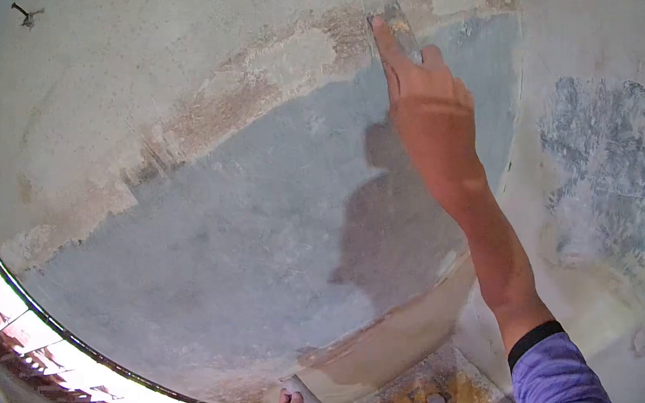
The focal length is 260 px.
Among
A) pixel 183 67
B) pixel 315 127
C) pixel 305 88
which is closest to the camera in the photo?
pixel 183 67

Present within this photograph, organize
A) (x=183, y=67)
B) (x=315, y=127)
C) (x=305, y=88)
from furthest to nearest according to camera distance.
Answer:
1. (x=315, y=127)
2. (x=305, y=88)
3. (x=183, y=67)

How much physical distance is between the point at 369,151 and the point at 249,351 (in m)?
0.43

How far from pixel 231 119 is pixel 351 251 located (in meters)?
0.27

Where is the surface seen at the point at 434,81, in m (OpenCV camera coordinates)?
(0.089, -0.095, 0.178)

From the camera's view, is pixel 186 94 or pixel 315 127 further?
pixel 315 127

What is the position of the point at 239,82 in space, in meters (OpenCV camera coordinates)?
(-0.076, -0.105, 0.207)

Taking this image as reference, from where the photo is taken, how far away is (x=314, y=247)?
0.35 metres

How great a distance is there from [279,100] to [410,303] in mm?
622

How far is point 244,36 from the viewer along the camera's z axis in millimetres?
185

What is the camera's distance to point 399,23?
0.20 m

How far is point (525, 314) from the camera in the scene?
22.5cm

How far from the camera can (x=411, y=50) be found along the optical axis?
0.696 feet

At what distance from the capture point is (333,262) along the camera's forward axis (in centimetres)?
39.1

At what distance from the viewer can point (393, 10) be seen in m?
0.20

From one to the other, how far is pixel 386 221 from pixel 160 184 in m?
0.32

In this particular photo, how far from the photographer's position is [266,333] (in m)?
0.42

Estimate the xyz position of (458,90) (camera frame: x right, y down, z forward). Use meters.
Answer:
(0.112, -0.091, 0.179)

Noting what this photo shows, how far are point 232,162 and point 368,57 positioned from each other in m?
0.18

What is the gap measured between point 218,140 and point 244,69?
7.0 cm

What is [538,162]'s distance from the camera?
0.44 meters

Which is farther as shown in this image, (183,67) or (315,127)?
(315,127)
